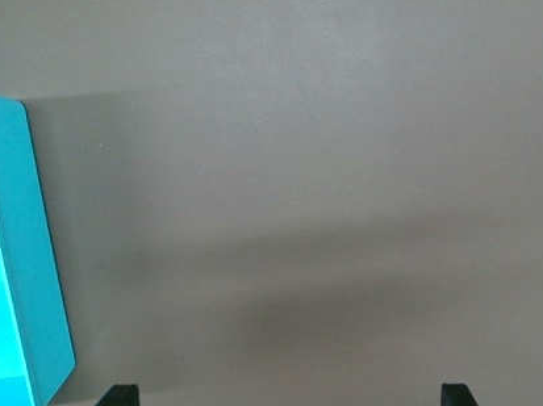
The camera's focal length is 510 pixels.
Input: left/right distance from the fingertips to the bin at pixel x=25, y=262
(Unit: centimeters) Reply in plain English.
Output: The sideways correction needed to align the end effector with the bin at pixel x=25, y=262 is 27.7 cm to the left.
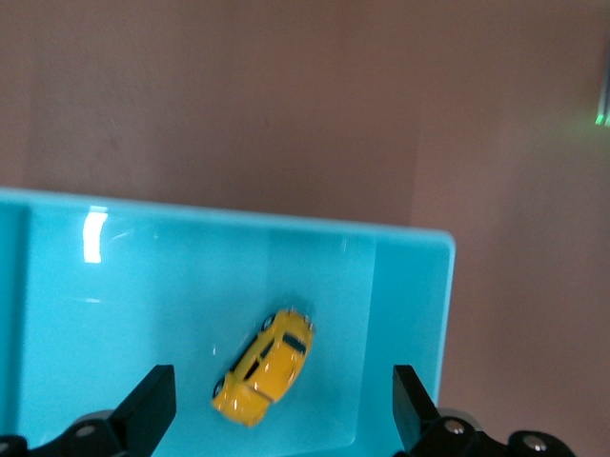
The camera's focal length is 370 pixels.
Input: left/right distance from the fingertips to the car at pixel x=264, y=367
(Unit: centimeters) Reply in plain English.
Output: The sideways correction needed to align the end effector with the car at pixel x=264, y=367 is 2.5 cm to the left.
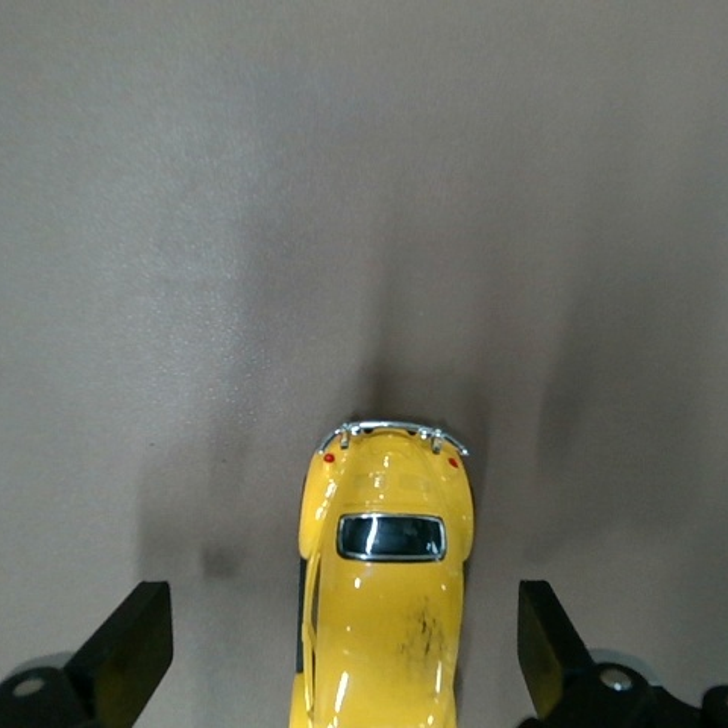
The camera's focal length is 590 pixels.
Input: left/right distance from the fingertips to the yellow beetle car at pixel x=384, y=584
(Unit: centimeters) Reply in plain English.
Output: The sideways correction needed to align the end effector with the yellow beetle car at pixel x=384, y=584 is 1.1 cm to the right.
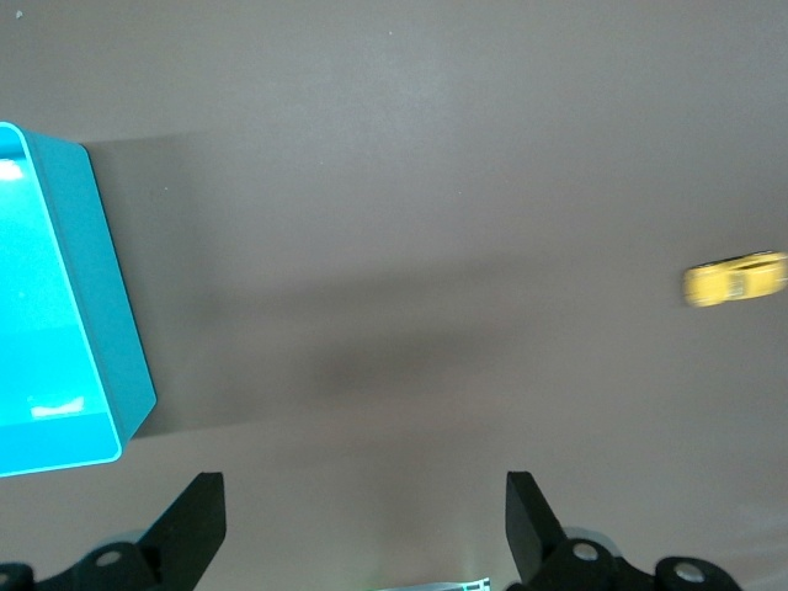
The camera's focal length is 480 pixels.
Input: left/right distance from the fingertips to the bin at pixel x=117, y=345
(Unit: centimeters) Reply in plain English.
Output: The sideways correction needed to align the end effector with the bin at pixel x=117, y=345 is 28.2 cm to the left.
